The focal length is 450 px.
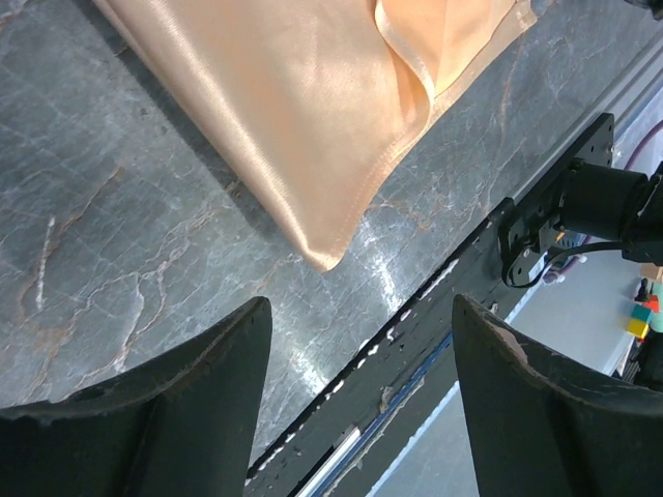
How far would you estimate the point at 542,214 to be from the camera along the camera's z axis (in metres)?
0.38

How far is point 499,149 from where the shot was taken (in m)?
0.32

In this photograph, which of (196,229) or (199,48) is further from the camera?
(196,229)

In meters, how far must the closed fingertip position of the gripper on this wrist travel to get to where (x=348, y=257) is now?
0.11

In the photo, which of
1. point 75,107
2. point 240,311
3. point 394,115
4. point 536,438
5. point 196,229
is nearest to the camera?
point 536,438

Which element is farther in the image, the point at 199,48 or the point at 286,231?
the point at 286,231

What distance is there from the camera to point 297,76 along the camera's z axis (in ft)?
0.64

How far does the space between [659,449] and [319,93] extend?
0.19 m

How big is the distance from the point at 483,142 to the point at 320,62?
6.08 inches

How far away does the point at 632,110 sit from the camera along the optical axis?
0.48m

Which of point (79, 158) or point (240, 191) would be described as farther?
point (240, 191)

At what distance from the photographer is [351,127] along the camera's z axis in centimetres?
22.3

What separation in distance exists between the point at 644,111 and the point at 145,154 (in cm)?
56.2

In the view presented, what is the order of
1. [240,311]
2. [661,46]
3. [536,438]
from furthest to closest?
1. [661,46]
2. [240,311]
3. [536,438]

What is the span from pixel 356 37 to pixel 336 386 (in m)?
0.20

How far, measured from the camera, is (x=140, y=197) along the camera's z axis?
0.570ft

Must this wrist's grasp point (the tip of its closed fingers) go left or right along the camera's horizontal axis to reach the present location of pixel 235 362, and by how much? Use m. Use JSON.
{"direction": "left", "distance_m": 0.032}

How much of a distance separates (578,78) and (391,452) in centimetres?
35.1

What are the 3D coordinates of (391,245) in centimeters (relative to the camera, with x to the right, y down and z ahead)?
(3.7, -0.2, 27.6)

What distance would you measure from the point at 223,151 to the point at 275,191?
0.085 feet

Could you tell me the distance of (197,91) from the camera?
0.527 ft

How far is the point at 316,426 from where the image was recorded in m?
0.28

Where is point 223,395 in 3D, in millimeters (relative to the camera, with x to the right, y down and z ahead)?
(-24, 32, 100)

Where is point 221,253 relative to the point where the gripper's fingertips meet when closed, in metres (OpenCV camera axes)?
(-0.058, -0.017, 0.053)

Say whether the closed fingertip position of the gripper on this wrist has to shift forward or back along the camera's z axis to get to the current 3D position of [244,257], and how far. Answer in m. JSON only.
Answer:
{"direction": "forward", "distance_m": 0.062}

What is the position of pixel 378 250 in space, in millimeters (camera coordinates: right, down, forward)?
(29, 1, 270)

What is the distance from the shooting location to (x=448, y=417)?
391 mm
